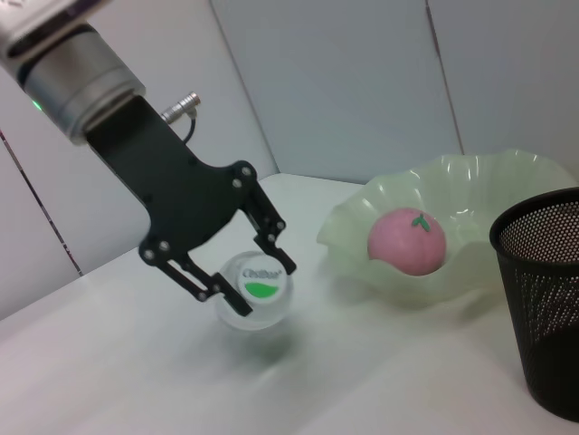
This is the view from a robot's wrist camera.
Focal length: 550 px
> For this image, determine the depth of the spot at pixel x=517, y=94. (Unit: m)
0.50 m
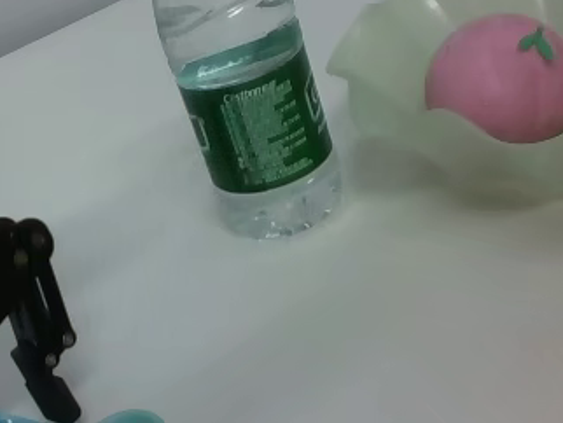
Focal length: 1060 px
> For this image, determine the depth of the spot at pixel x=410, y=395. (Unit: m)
0.38 m
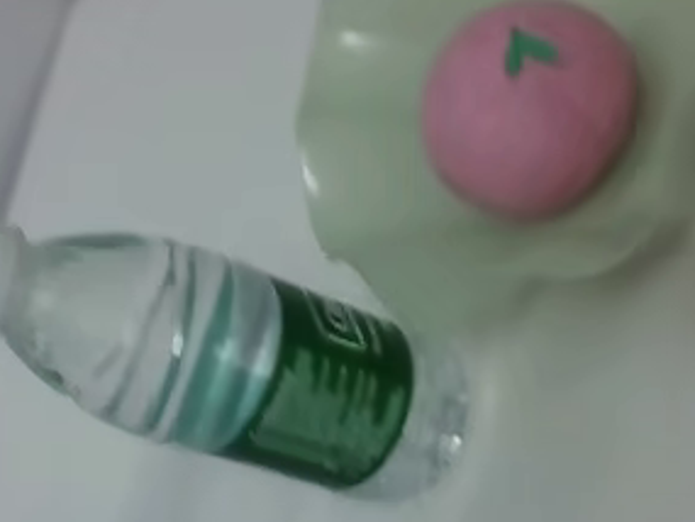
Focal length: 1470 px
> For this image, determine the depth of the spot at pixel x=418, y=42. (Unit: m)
0.52 m
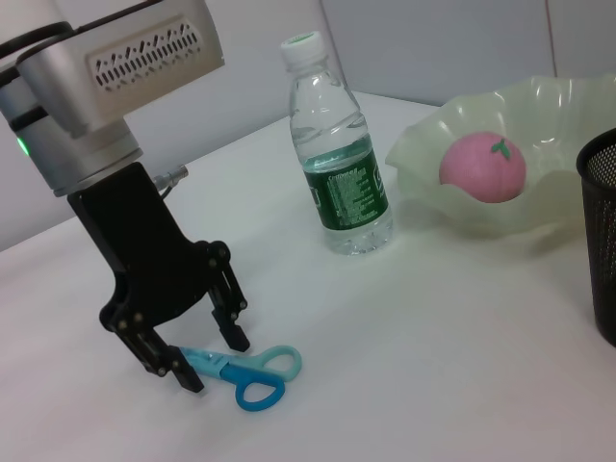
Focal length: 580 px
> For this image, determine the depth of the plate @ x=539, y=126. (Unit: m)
0.54 m
